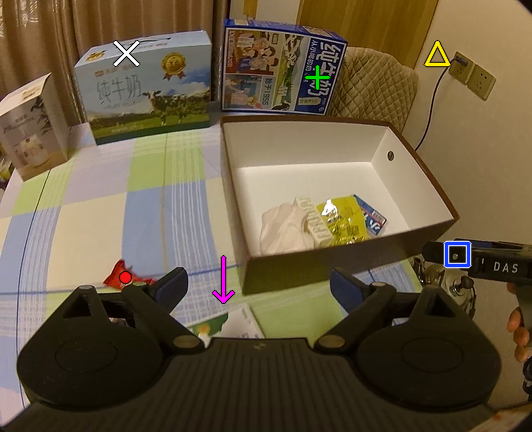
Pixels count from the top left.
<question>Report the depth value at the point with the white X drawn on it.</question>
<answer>Close to 33.4 centimeters.</answer>
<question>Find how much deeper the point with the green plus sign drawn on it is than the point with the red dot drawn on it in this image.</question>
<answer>Roughly 23.5 centimeters.</answer>
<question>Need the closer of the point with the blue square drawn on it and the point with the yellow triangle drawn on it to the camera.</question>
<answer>The point with the blue square drawn on it, by the look of it.</answer>
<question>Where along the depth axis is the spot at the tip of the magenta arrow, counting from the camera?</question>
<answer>Roughly 31.4 centimeters.</answer>
